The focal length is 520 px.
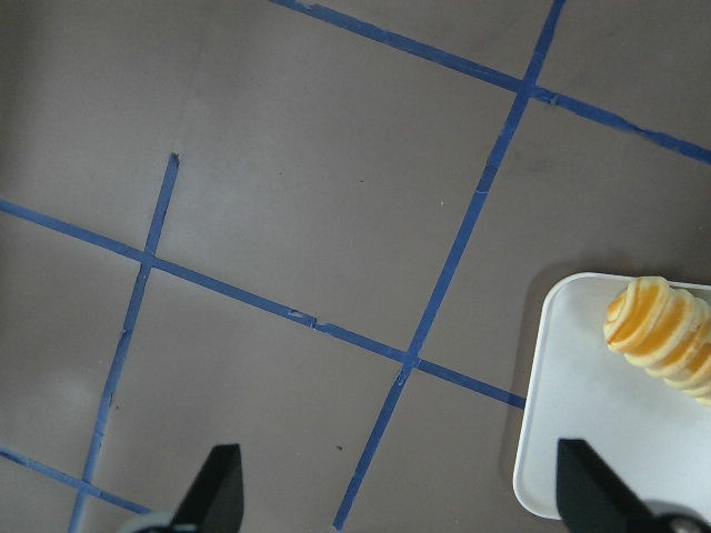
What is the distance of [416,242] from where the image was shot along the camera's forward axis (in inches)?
16.76

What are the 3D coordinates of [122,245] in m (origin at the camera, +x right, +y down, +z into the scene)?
(-0.205, -0.018, 0.452)

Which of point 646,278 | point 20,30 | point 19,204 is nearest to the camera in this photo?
point 646,278

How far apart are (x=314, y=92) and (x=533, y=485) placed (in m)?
0.38

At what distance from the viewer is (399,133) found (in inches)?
16.15

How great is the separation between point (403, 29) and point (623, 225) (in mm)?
230

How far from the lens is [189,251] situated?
447 mm

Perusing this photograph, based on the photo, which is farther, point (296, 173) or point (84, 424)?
point (84, 424)

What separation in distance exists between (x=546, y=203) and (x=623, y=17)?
14.5cm

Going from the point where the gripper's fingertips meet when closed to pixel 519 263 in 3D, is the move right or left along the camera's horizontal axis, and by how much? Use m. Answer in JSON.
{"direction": "right", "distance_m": 0.120}

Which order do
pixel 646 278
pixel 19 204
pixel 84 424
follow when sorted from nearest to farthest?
pixel 646 278, pixel 19 204, pixel 84 424

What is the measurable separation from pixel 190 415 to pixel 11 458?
196 mm

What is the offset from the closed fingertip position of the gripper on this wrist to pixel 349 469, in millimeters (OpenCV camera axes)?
(-19, 127, 312)

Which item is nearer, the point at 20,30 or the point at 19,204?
the point at 20,30

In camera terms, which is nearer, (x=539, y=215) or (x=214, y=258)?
(x=539, y=215)

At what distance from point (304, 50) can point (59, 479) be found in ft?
1.53

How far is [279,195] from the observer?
0.43 metres

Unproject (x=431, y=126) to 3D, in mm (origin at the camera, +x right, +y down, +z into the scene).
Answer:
(58, -111, 407)

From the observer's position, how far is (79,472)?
50.1cm

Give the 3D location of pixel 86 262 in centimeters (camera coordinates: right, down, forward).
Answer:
(-24.1, -0.3, 45.8)

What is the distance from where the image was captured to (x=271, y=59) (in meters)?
0.41

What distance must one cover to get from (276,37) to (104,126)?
0.16m

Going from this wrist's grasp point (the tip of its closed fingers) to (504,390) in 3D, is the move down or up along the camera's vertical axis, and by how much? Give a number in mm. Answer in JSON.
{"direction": "down", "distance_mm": 48}

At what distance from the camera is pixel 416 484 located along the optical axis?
46.8cm

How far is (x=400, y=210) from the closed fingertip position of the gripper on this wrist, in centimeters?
28.2

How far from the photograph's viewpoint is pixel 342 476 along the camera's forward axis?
1.554 feet

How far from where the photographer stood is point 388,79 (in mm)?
403
